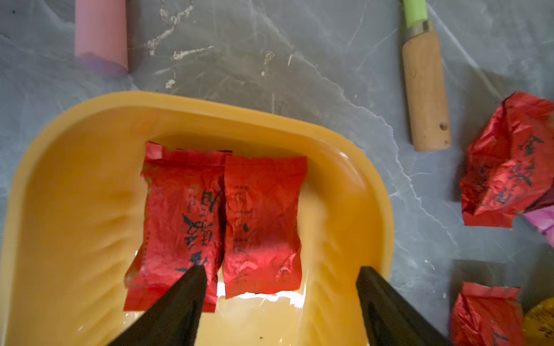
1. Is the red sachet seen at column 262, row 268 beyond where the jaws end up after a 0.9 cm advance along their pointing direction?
Yes.
